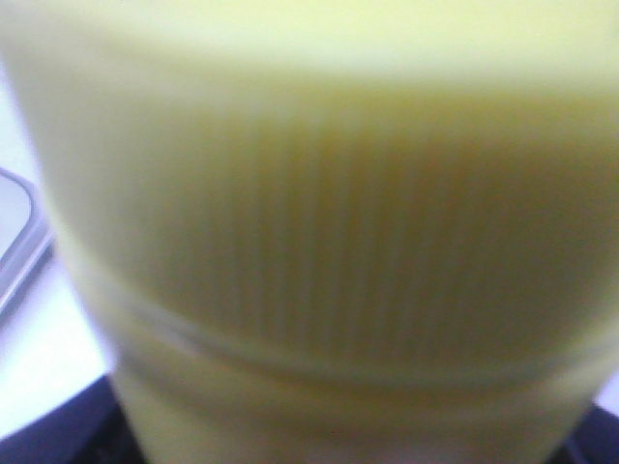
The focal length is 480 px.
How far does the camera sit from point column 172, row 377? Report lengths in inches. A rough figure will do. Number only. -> 5
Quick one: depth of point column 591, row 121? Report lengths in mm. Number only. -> 186
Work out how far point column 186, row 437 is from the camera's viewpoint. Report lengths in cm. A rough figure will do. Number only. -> 7
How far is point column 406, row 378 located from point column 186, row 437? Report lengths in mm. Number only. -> 38
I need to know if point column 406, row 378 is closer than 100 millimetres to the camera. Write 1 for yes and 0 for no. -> 1
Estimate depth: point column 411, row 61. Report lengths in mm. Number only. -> 198
